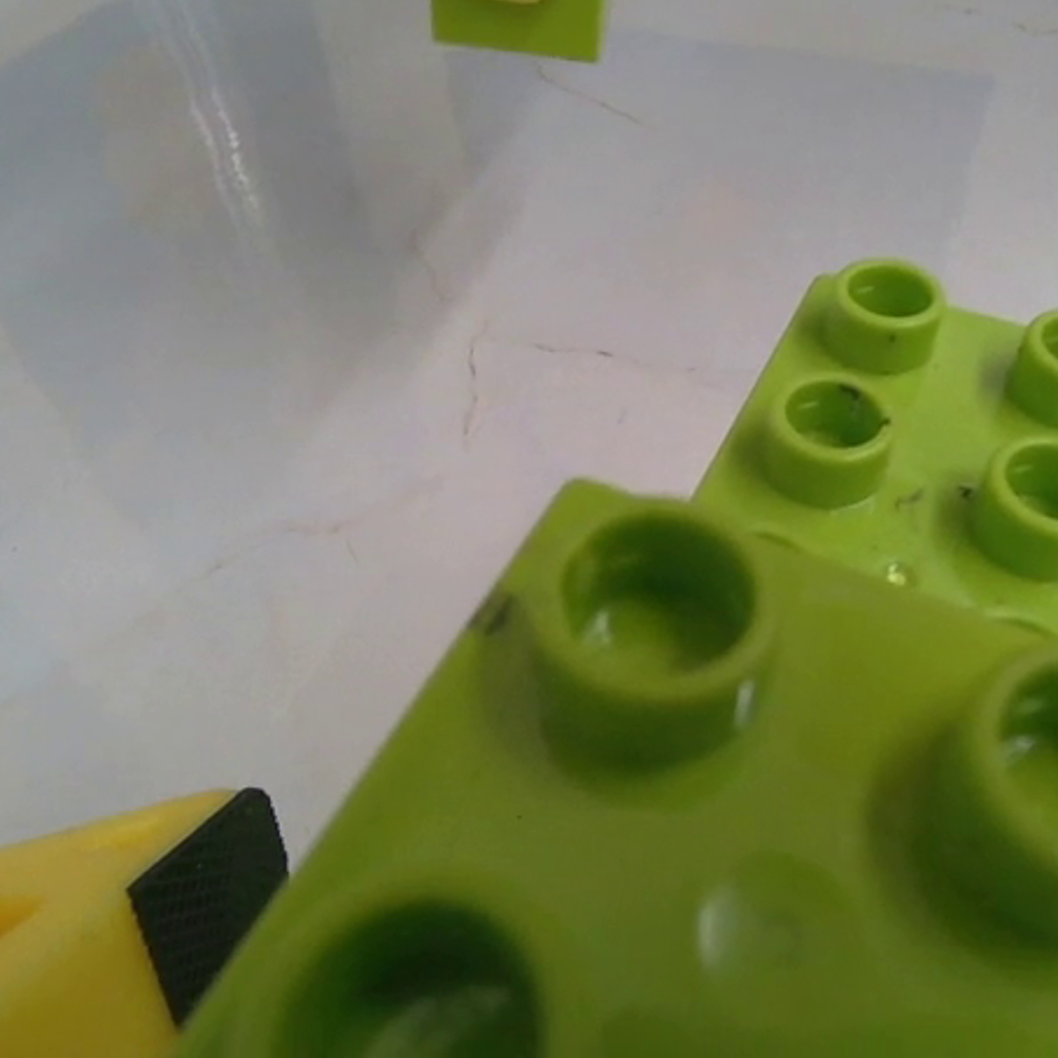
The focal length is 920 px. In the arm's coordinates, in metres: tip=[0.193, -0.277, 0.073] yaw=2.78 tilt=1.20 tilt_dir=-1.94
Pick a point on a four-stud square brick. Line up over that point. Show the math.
Four-stud square brick: at (970, 441)
Going straight down, the gripper lands at: (662, 1006)
Gap right in the picture ≈ 0.025 m
Gap up in the picture ≈ 0.014 m
Picture right, in the arm's axes = (cos(yaw), sin(yaw)) = (cos(2.78), sin(2.78)) = (-0.935, 0.354)
Picture up, in the arm's axes = (-sin(yaw), cos(yaw)) = (-0.354, -0.935)
Move = gap right × picture right + gap up × picture up = 0.025 × (-0.935, 0.354) + 0.014 × (-0.354, -0.935) = (-0.028, -0.004) m
Target = tip + move = (0.193, -0.277) + (-0.028, -0.004) = (0.165, -0.281) m
Length of the move = √((-0.028)² + (-0.004)²) = 0.028 m
Lined up already (within 0.02 m)? 0.028 ≥ 0.02, so no
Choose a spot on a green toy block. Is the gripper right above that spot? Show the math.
Green toy block: at (786, 800)
Going straight down, the gripper lands at: (662, 1006)
Gap right in the picture ≈ 0.006 m
Gap up in the picture ≈ -0.021 m (measured parallel to the ground, though from here the point appears above the landing spot)
Picture right, in the arm's axes = (cos(yaw), sin(yaw)) = (cos(2.78), sin(2.78)) = (-0.935, 0.354)
Picture up, in the arm's axes = (-sin(yaw), cos(yaw)) = (-0.354, -0.935)
Move = gap right × picture right + gap up × picture up = 0.006 × (-0.935, 0.354) + (-0.021) × (-0.354, -0.935) = (0.002, 0.022) m
Target = tip + move = (0.193, -0.277) + (0.002, 0.022) = (0.195, -0.255) m
Length of the move = √(0.002² + 0.022²) = 0.022 m
Lined up (within 0.02 m)? 0.022 ≥ 0.02, so no
